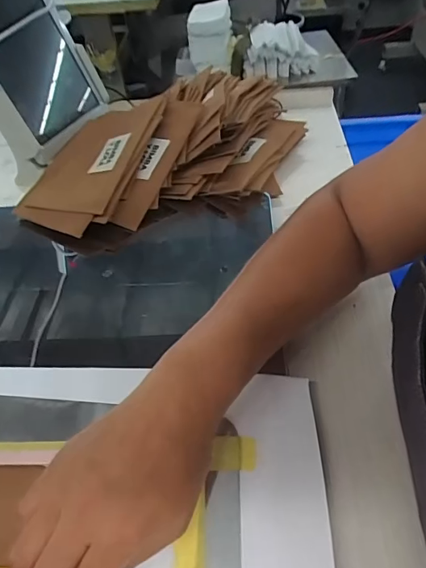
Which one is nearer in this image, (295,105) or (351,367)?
(351,367)

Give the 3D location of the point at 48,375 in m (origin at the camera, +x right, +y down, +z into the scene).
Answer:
(-0.139, 0.077, 0.377)

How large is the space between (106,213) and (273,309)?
24.8cm

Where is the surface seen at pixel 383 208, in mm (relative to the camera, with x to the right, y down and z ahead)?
(123, -55, 323)

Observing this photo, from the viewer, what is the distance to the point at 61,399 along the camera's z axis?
14.23 inches

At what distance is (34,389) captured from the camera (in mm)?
369

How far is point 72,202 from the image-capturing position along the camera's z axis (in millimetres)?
498

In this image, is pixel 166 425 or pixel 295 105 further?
pixel 295 105

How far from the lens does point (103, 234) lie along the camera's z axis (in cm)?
50.9

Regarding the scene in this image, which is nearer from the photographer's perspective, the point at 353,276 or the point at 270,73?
the point at 353,276

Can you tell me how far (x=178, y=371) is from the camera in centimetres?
28.2

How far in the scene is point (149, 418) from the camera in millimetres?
263

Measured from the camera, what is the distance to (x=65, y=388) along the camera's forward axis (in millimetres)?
366

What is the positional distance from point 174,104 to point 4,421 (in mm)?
396

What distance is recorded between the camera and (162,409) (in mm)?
267

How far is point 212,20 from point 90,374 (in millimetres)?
1470

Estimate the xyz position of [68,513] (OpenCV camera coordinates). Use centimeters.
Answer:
(-7.6, 12.1, 23.6)

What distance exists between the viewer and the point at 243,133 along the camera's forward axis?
1.797 feet

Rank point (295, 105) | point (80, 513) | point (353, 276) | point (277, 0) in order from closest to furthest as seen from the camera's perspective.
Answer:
point (80, 513)
point (353, 276)
point (295, 105)
point (277, 0)

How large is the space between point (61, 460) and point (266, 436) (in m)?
0.148

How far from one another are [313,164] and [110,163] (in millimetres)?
268

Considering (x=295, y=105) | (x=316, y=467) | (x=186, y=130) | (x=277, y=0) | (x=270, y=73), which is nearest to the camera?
(x=316, y=467)

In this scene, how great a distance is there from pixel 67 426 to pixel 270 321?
6.98 inches
